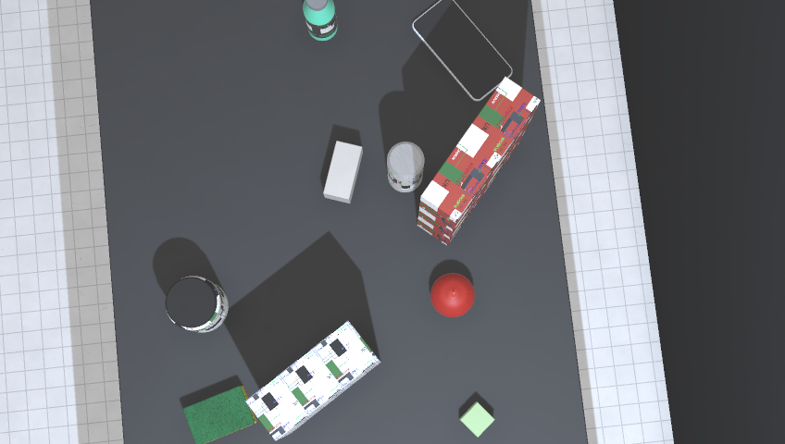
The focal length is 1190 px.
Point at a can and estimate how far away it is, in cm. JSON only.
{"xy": [404, 166], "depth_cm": 167.0}
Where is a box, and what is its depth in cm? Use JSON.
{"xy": [342, 172], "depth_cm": 175.9}
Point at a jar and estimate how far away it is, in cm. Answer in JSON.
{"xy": [196, 304], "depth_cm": 166.8}
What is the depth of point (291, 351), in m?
1.770
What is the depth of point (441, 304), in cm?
172.6
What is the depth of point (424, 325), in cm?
177.4
